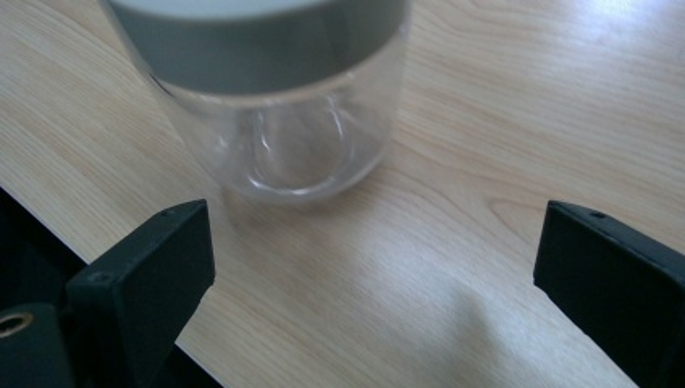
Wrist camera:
- What distance separates the point at x=521, y=264 from the point at x=289, y=214 in inches? Answer in JSON.
- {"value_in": 3.5}
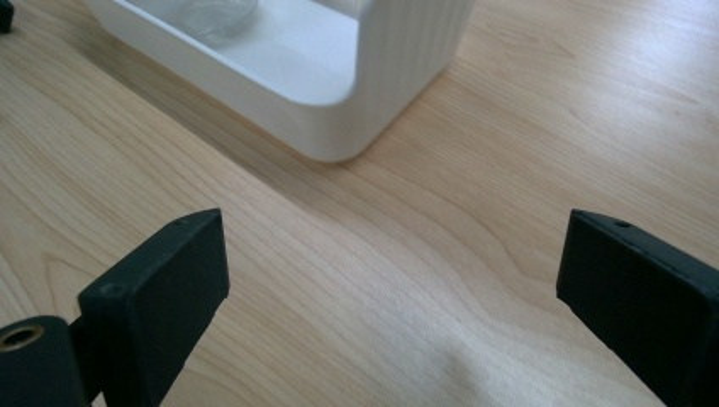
- What distance separates the point at x=172, y=33 from the jar seen at x=212, y=17 in inches? Answer in JSON.
- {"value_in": 2.5}
